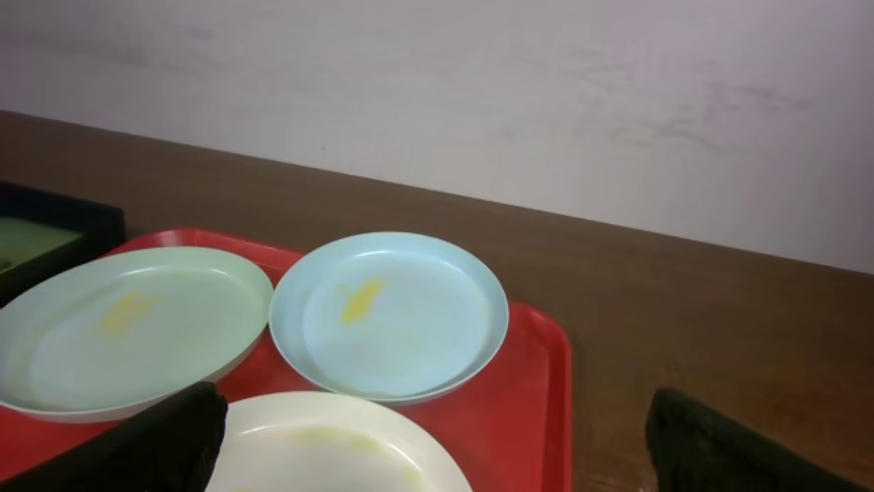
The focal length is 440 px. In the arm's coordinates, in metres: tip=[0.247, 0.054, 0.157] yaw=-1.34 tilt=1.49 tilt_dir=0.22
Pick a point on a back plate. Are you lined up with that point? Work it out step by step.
Back plate: at (389, 317)
Where the gripper would land if lowered straight down: below the image
Gap right in the image ~ -0.024 m
Gap up in the image ~ 0.223 m
Image right, in the arm's axes = (cos(yaw), sin(yaw)) = (cos(-1.34), sin(-1.34)) = (0.229, -0.973)
Image up, in the arm's axes = (-sin(yaw), cos(yaw)) = (0.973, 0.229)
Move = gap right * image right + gap up * image up = -0.024 * (0.229, -0.973) + 0.223 * (0.973, 0.229) = (0.211, 0.074) m
Target = tip + move = (0.247, 0.054) + (0.211, 0.074) = (0.458, 0.128) m
Length of the move = sqrt(0.211**2 + 0.074**2) = 0.224 m
Lined up (within 0.02 m)? 0.224 >= 0.02, so no
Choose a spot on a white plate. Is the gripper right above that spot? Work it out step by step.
White plate: at (343, 444)
Where the gripper would land if lowered straight down: below the image
Gap right in the image ~ -0.040 m
Gap up in the image ~ 0.108 m
Image right, in the arm's axes = (cos(yaw), sin(yaw)) = (cos(-1.34), sin(-1.34)) = (0.229, -0.973)
Image up, in the arm's axes = (-sin(yaw), cos(yaw)) = (0.973, 0.229)
Move = gap right * image right + gap up * image up = -0.040 * (0.229, -0.973) + 0.108 * (0.973, 0.229) = (0.096, 0.064) m
Target = tip + move = (0.247, 0.054) + (0.096, 0.064) = (0.343, 0.118) m
Length of the move = sqrt(0.096**2 + 0.064**2) = 0.115 m
Lined up (within 0.02 m)? 0.115 >= 0.02, so no
